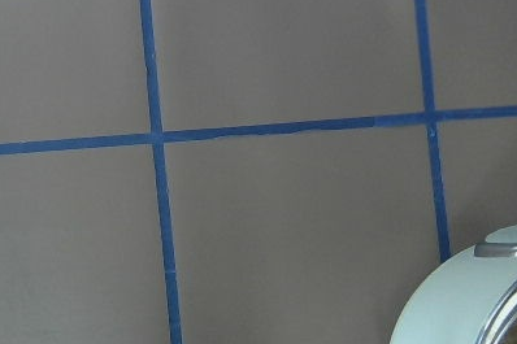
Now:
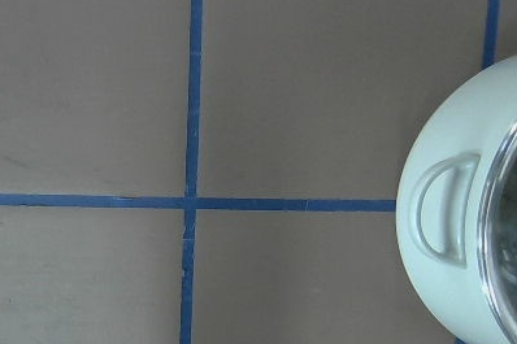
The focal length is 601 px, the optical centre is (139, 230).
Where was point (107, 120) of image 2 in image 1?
[92, 342]
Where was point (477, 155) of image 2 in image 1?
out of view
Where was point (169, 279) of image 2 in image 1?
out of view
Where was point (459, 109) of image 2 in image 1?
[425, 309]
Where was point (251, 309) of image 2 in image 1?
out of view
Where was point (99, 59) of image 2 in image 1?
[80, 285]
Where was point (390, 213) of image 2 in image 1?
out of view
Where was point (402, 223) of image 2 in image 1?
out of view
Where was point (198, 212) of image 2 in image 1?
out of view
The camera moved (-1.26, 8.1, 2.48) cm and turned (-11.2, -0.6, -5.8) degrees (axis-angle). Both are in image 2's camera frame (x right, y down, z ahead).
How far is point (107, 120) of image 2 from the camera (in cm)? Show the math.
Same point in image 1: (92, 342)
Lens distortion: small
With the camera's turn undone = (92, 342) rotated by (11.2, 0.6, 5.8) degrees = (94, 219)
Parallax in y = 219 − 120 = 99 px
Pixels from centre = 219 − 230 = -11 px
Depth = (focal length × move down − pixels from centre × move ahead) / parallax = (601 × 8.1 − (-11) × 2.48) / 99 = (4868.1 − (-27.28)) / 99 = 4895.38 / 99 = 49.4 cm
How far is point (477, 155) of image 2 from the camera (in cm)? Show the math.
Same point in image 1: out of view, so can't triangulate
Depth by eye ≈ 38.9 cm
